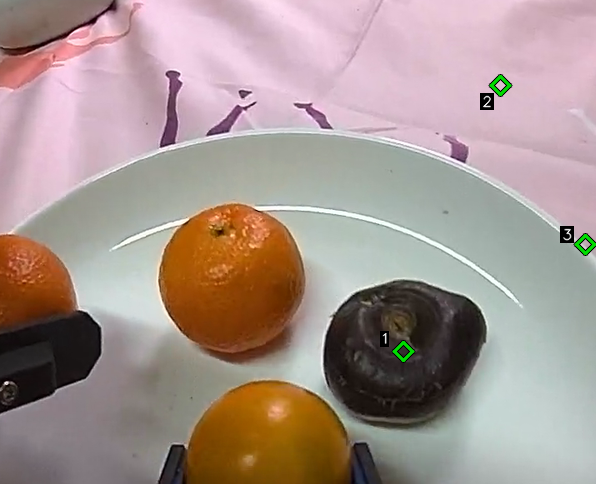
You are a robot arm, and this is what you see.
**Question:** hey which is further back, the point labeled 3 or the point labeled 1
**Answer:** the point labeled 3

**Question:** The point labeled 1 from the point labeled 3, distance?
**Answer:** ~11.1 cm

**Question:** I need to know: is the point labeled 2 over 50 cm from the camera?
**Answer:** no

